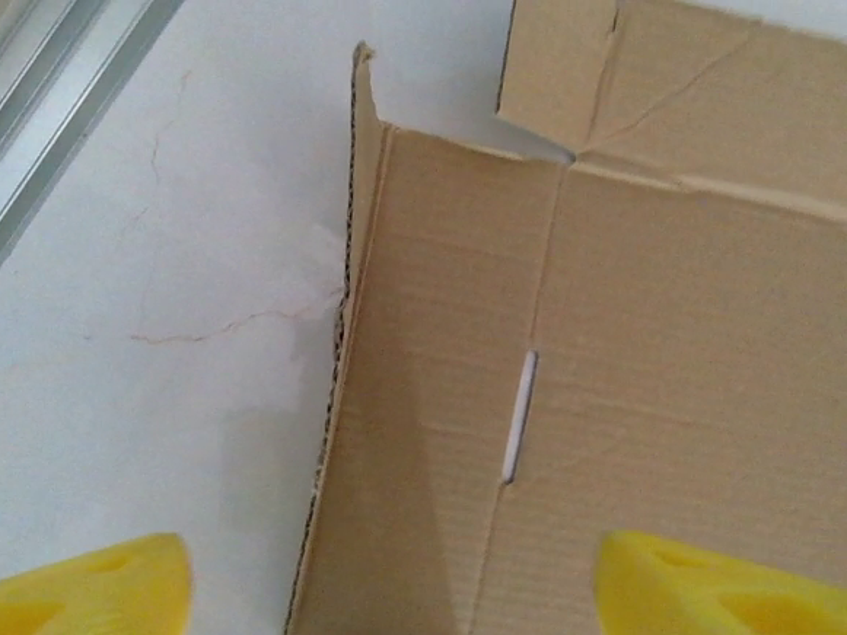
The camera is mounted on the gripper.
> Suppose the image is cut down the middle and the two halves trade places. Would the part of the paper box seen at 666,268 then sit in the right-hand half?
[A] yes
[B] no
[B] no
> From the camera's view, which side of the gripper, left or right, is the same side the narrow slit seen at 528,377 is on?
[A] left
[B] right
[B] right
